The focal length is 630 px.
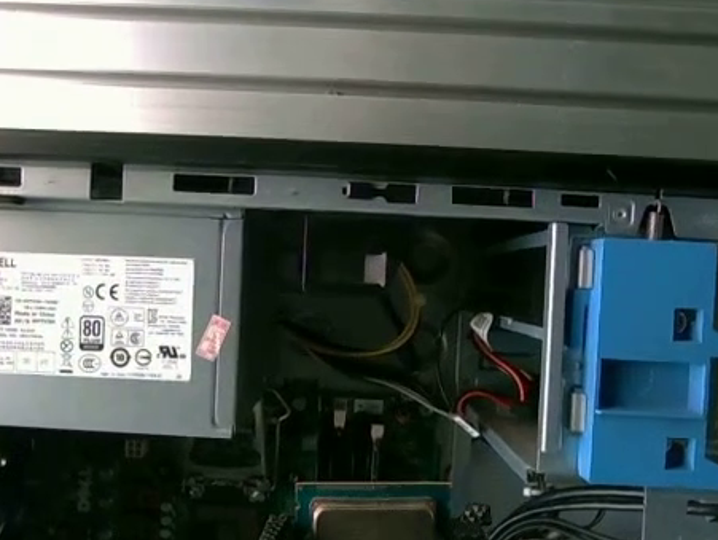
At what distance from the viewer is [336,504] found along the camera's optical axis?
0.148m

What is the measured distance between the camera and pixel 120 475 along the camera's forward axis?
13.96 inches

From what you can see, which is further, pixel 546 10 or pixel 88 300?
pixel 546 10

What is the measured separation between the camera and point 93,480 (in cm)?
35.4

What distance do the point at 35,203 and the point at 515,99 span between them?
0.898ft

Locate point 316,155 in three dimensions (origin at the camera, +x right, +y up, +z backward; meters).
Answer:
(-0.014, 0.037, -0.204)

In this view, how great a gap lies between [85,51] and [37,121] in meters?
0.051

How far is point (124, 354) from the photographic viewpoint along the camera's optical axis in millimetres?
217

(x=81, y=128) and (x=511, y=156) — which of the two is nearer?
(x=511, y=156)

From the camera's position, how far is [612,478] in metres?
0.207

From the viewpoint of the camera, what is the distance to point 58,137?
20.5 cm

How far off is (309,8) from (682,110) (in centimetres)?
22.9

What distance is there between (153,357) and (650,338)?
167mm

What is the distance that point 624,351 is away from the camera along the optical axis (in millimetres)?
208

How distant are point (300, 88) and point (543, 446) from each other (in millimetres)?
253

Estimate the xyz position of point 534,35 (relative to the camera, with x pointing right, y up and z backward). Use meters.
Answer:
(0.103, 0.138, -0.381)

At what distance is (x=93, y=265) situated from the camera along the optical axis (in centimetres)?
21.7

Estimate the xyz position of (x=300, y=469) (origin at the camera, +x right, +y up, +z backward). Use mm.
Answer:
(-34, -115, -358)

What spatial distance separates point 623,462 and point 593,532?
0.319ft

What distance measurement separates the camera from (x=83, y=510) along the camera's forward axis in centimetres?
35.4

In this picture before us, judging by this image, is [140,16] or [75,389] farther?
[140,16]
